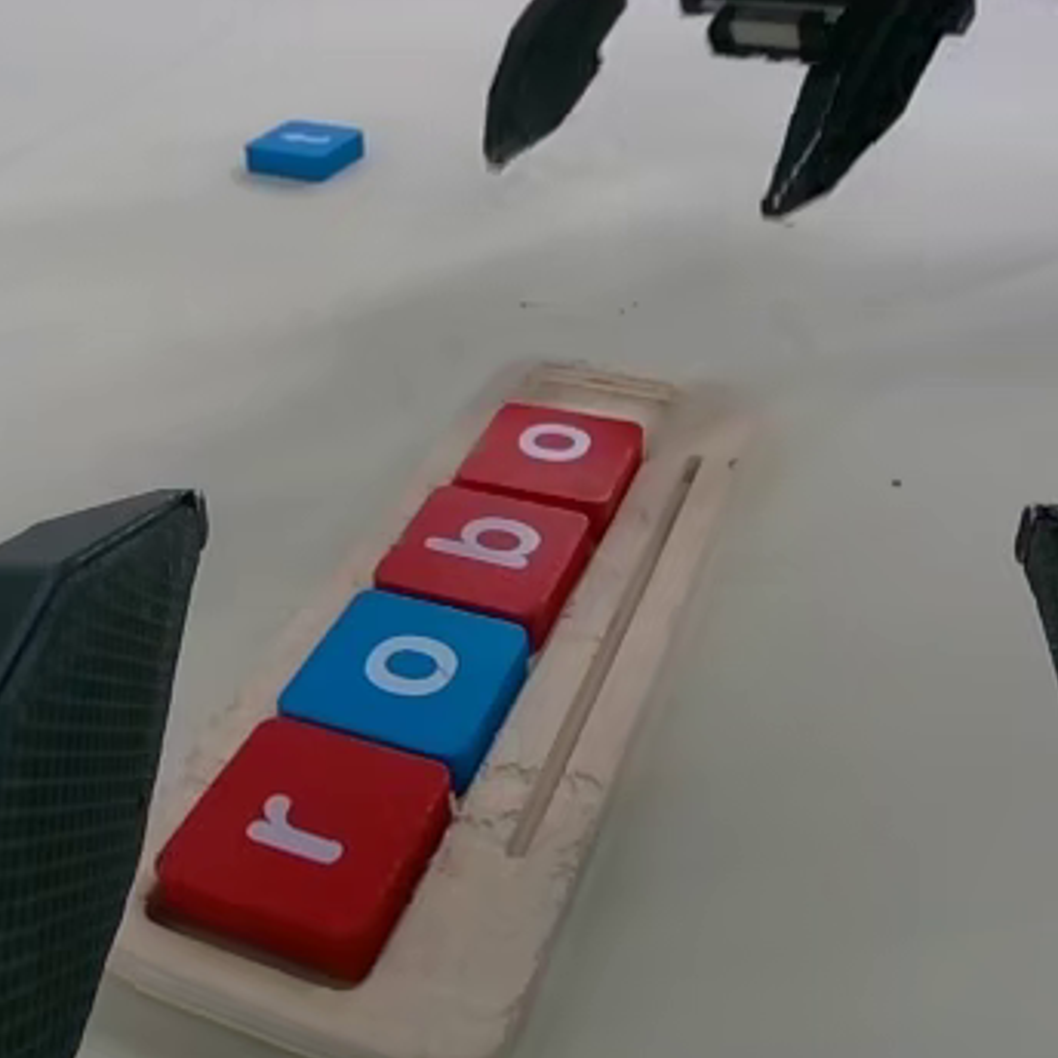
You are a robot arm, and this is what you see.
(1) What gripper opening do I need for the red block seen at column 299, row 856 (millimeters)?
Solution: 29
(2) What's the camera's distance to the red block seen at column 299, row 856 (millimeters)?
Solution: 143
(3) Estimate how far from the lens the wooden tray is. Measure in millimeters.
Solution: 131
